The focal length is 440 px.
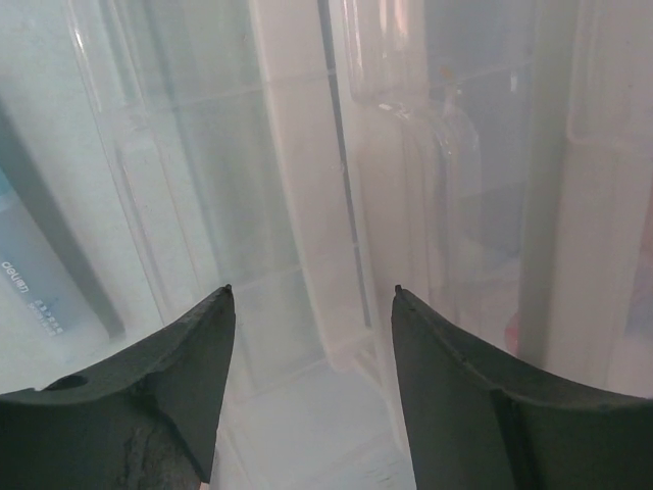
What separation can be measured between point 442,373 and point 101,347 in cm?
16.1

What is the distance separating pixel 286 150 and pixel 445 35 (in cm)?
9.5

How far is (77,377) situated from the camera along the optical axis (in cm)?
7.7

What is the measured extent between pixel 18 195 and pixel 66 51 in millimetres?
56

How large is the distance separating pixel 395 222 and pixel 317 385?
0.108m

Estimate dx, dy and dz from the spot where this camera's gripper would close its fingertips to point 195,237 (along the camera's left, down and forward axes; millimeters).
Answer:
(55, -20, 49)

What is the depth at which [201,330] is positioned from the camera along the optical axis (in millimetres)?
103

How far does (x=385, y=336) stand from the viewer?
26.6 cm

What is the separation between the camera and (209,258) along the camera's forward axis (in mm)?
205

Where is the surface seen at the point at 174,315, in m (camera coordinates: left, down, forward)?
(0.072, 0.034, 0.208)

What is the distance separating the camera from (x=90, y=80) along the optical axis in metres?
0.160

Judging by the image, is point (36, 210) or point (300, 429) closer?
point (36, 210)

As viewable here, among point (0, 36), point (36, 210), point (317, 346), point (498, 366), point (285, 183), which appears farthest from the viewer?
point (317, 346)

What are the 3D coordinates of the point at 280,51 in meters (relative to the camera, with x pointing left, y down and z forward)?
(0.020, -0.082, 0.185)

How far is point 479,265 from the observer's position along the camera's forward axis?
0.900 ft

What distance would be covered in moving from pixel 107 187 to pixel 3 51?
56 millimetres

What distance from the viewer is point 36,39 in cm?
14.9

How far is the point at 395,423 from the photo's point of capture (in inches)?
12.04

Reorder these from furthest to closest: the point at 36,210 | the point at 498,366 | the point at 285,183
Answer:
the point at 285,183, the point at 36,210, the point at 498,366

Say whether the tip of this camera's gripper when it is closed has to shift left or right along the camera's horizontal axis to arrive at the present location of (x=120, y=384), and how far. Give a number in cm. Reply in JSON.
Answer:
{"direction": "left", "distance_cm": 2.9}

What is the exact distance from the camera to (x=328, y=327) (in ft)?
0.820

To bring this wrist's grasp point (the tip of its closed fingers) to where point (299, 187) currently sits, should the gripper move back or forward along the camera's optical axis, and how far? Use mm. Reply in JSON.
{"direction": "forward", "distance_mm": 62}

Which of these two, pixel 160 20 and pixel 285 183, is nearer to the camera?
pixel 160 20

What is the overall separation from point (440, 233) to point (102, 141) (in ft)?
0.575

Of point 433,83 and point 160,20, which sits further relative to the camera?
point 433,83

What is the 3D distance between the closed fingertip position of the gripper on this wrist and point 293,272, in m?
0.079

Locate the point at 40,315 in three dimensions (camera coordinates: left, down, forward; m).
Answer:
(0.112, 0.028, 0.168)
